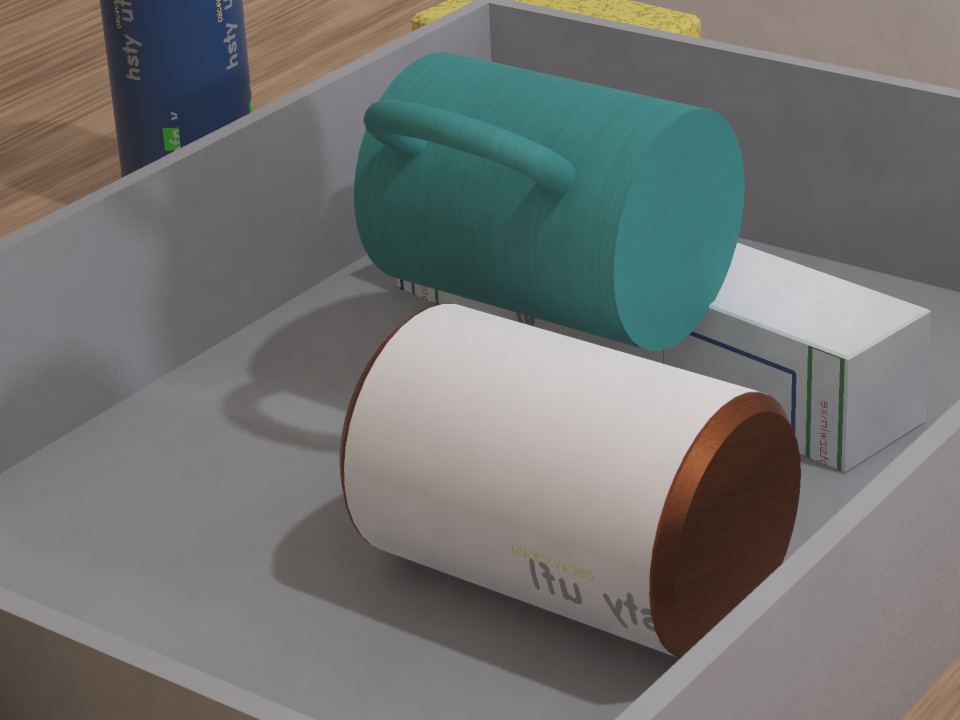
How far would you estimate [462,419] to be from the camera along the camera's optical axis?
64.0 cm

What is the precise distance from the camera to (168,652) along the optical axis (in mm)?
660

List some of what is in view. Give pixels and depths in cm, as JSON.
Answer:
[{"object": "can", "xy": [569, 474], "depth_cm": 62.0}]

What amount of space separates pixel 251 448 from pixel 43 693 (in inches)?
8.27

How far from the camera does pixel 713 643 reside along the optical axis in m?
0.53

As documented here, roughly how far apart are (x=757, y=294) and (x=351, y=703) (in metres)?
0.20

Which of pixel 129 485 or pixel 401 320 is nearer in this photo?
pixel 129 485

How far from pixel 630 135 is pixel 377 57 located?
188 mm

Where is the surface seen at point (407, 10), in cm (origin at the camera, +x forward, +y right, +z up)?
(112.5, -3.4, 16.5)

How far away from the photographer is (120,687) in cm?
53.6

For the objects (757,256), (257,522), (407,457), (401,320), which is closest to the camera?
(407,457)

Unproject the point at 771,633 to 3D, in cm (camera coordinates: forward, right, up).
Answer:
(54.3, 6.6, -6.2)

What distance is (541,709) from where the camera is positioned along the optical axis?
0.63 meters

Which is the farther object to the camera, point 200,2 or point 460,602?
point 200,2

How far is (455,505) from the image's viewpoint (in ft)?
2.10

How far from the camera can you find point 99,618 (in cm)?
67.6

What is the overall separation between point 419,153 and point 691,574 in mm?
177

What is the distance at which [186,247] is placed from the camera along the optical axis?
2.616ft
